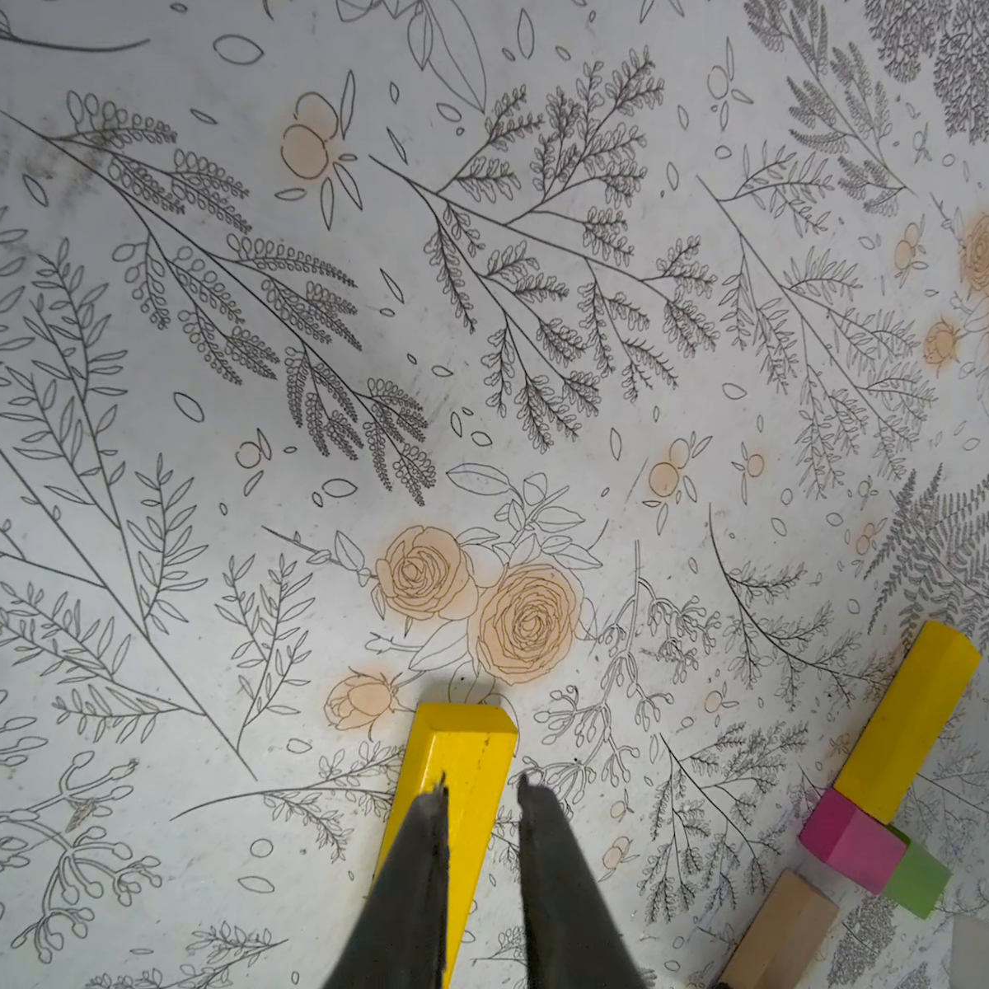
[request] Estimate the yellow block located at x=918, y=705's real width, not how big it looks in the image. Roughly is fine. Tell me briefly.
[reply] 32mm or so.
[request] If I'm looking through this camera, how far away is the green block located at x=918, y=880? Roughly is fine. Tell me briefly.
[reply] Looks like 298mm.
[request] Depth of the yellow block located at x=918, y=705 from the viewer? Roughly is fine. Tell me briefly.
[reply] 262mm or so.
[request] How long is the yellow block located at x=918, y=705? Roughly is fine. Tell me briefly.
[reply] Best guess, 90mm.
